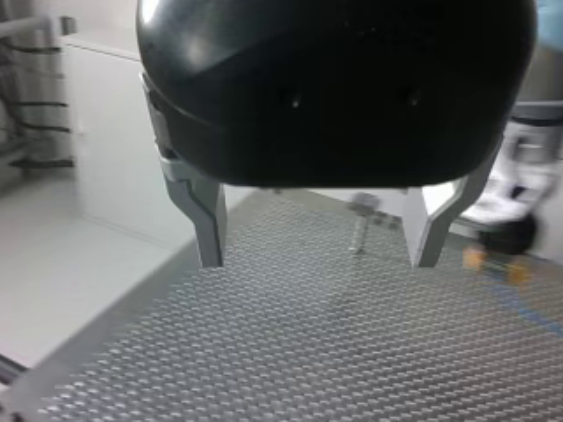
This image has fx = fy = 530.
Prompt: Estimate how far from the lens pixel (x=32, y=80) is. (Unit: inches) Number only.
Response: 87.0

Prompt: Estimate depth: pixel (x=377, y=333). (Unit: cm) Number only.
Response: 73.6

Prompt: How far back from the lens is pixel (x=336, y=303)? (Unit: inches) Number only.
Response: 30.8

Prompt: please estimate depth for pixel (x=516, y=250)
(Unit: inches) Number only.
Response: 23.9

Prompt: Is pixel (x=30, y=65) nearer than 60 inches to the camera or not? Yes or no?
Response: no

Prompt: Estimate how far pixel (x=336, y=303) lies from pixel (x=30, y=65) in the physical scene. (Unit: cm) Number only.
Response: 190.6

